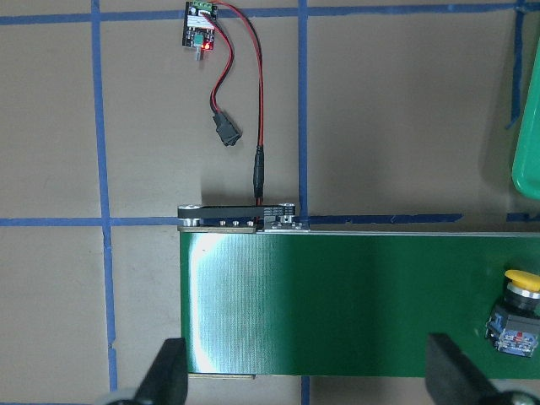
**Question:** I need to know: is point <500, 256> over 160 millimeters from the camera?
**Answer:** Yes

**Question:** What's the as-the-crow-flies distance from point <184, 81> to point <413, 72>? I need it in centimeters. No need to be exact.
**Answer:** 26

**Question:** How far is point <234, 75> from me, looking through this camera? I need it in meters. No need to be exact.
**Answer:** 0.45

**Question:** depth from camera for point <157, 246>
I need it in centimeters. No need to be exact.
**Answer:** 47

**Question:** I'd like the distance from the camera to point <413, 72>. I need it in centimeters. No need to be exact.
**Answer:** 44

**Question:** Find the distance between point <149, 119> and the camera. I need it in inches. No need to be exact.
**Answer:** 18

